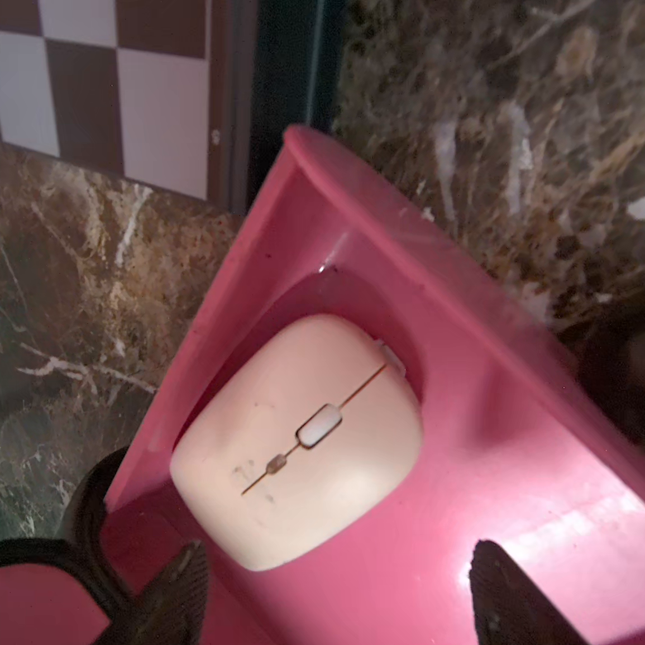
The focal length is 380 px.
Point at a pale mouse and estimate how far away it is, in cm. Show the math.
Location: (297, 448)
Edges: (236, 373), (361, 515)
Size in the image = sqrt((361 - 236)^2 + (515 - 373)^2) = 189 px
Actual size: about 5.5 cm
Depth = focal length * actual size / size in the image = 380 * 5.5 / 189 = 11.1 cm
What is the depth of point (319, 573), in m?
0.159
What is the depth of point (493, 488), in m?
0.117
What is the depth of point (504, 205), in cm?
9.9
